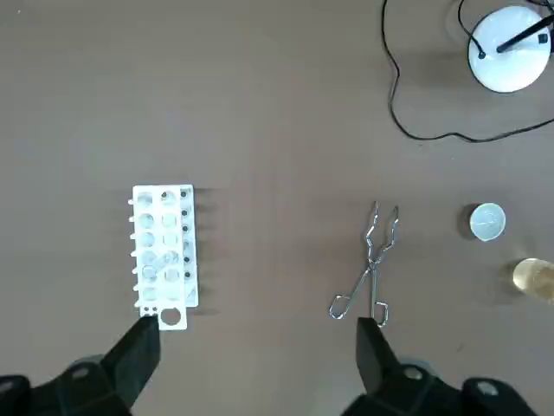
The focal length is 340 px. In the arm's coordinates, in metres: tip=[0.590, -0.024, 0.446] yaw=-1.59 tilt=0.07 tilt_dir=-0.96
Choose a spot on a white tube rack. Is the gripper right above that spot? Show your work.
White tube rack: at (165, 244)
Going straight down, the gripper lands at: (265, 219)
Gap right in the picture ≈ -0.149 m
Gap up in the picture ≈ -0.028 m
Picture right, in the arm's axes = (cos(yaw), sin(yaw)) = (cos(-1.59), sin(-1.59)) = (-0.019, -1.000)
Picture up, in the arm's axes = (-sin(yaw), cos(yaw)) = (1.000, -0.019)
Move = gap right × picture right + gap up × picture up = -0.149 × (-0.019, -1.000) + (-0.028) × (1.000, -0.019) = (-0.025, 0.150) m
Goal = tip + move = (0.590, -0.024) + (-0.025, 0.150) = (0.565, 0.126) m
Length of the move = √((-0.025)² + 0.150²) = 0.152 m
Lined up (within 0.02 m)? 0.152 ≥ 0.02, so no
